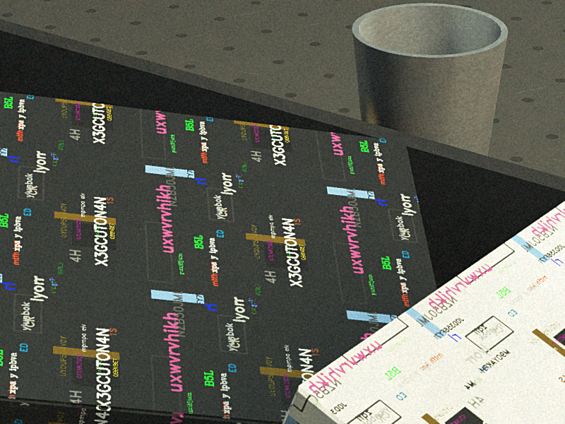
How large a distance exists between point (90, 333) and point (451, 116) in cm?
27.4

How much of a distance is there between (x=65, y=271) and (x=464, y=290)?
205mm

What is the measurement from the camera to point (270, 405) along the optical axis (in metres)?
0.64

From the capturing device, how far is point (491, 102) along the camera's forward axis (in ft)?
2.89

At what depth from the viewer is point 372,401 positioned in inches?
18.07

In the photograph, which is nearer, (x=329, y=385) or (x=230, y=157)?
(x=329, y=385)

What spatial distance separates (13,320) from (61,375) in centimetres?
2.8

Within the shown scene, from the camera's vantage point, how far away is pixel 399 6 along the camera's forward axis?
911 mm

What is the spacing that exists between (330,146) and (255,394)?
0.14m

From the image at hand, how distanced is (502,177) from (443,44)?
13.8 centimetres

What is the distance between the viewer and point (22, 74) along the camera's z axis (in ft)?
3.11

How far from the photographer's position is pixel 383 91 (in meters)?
0.87

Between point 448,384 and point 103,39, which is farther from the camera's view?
point 103,39

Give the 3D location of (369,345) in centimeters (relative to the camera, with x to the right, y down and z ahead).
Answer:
(2.1, 3.2, 47.4)

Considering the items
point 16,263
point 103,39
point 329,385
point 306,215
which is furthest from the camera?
point 103,39

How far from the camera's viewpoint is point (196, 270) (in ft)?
2.24

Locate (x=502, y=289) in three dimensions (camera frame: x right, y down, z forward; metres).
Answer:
(0.056, 0.020, 0.506)

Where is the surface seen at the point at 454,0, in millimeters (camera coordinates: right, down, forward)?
(105, -129, 1207)

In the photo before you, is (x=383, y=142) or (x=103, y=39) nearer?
(x=383, y=142)

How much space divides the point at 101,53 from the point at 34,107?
0.615ft

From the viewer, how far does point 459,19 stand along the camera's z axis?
911 millimetres

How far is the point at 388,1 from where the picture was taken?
120.5 centimetres

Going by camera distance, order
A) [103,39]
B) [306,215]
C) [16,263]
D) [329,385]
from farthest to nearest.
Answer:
1. [103,39]
2. [306,215]
3. [16,263]
4. [329,385]
